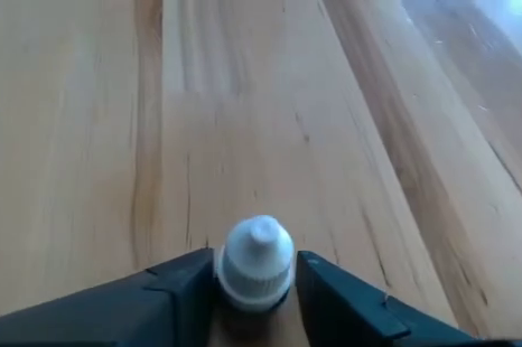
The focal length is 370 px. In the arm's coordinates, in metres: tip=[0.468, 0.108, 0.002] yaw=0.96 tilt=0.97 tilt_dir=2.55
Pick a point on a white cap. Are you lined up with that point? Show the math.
White cap: at (254, 263)
Going straight down, the gripper lands at: (260, 276)
Error right in the image ≈ -0.004 m
Error up in the image ≈ -0.016 m (as if seen from straight overhead; perspective puts the point's pixel above the landing spot)
Image right, in the arm's axes = (cos(yaw), sin(yaw)) = (cos(0.96), sin(0.96)) = (0.574, 0.819)
Image up, in the arm's axes = (-sin(yaw), cos(yaw)) = (-0.819, 0.574)
Move = error right × image right + error up × image up = -0.004 × (0.574, 0.819) + (-0.016) × (-0.819, 0.574) = (0.011, -0.012) m
Goal = tip + move = (0.468, 0.108) + (0.011, -0.012) = (0.479, 0.096) m
Length of the move = √(0.011² + (-0.012)²) = 0.016 m
Lined up (within 0.02 m)? 0.016 < 0.02, so yes
